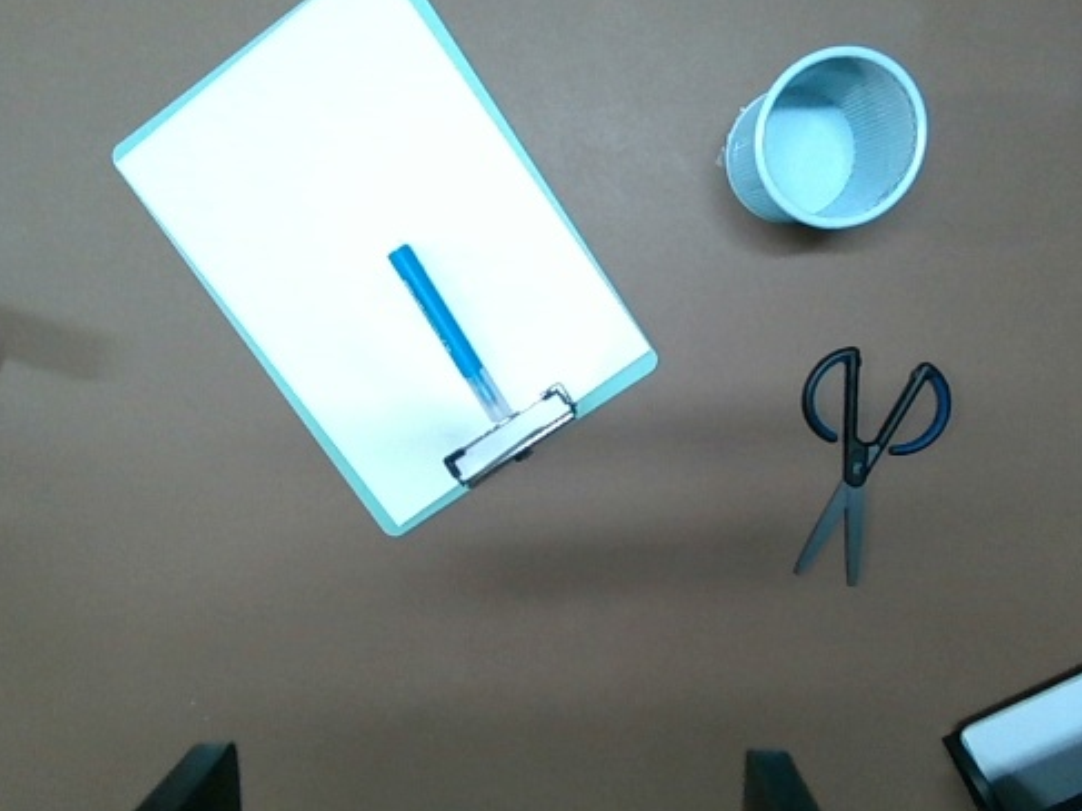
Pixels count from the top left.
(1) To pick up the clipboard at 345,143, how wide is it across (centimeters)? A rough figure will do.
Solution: about 22cm
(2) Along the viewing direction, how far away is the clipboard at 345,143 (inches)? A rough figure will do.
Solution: about 21in
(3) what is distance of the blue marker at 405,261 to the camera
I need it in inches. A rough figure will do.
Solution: about 21in
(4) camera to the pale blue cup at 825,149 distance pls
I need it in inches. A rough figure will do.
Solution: about 21in
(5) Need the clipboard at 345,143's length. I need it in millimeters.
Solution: about 309mm
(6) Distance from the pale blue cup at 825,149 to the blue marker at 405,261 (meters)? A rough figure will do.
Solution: about 0.27m
